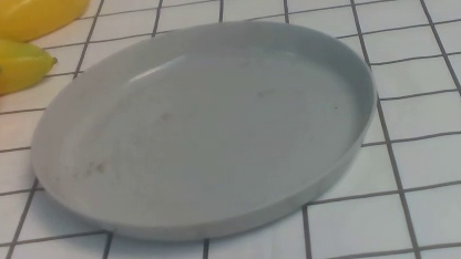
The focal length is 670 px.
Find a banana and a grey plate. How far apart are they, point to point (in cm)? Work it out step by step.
Banana: at (21, 13), depth ~ 47.8 cm
Grey plate: at (204, 132), depth ~ 38.8 cm
Offset in the image plane ~ 16.9 cm
Depth offset = 47.8 - 38.8 = 9.0 cm
Distance = sqrt(offset in the image plane**2 + depth offset**2) = sqrt(16.9**2 + 9.0**2) = 19.1 cm
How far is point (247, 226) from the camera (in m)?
0.319
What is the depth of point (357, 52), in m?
0.443
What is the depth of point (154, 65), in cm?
44.0
